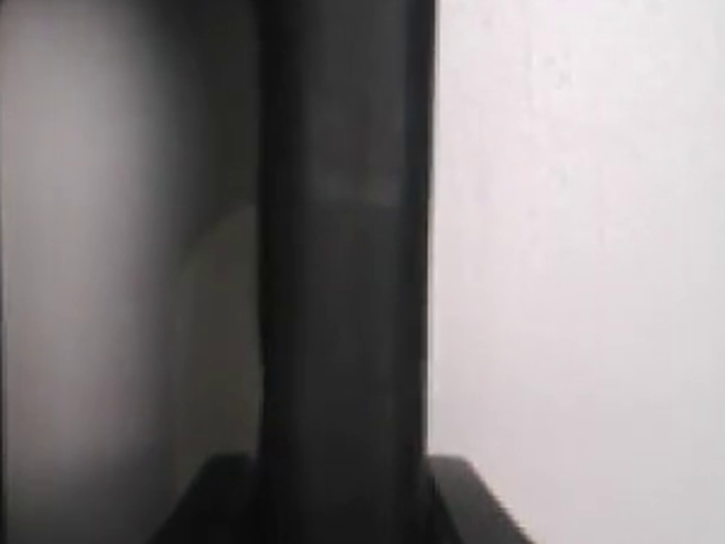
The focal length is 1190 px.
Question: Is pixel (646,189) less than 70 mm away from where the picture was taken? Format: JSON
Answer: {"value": false}

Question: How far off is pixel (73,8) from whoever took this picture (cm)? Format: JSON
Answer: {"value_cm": 11.9}

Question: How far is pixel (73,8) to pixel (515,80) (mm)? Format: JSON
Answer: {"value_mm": 47}

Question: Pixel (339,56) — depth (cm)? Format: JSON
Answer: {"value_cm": 9.0}

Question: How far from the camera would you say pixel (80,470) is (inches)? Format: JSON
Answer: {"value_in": 5.0}

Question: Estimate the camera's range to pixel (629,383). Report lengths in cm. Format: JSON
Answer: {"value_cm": 13.5}

